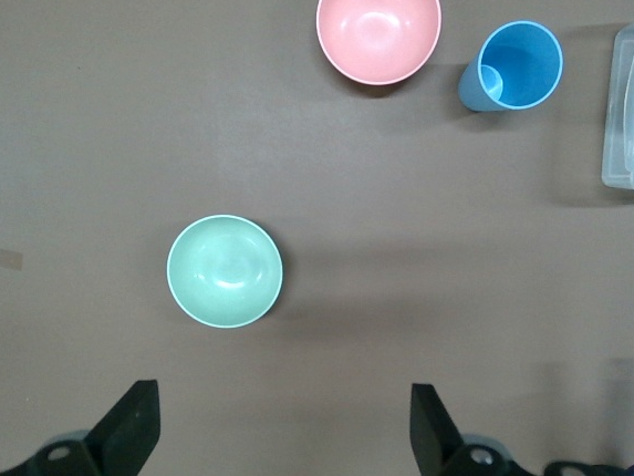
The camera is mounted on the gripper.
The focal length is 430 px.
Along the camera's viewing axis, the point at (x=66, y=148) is 53.3 cm out.
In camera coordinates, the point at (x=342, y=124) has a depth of 52.6 cm.
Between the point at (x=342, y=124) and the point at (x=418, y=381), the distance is 34.9 cm.
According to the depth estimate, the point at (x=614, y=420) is 57.4 cm from the camera.
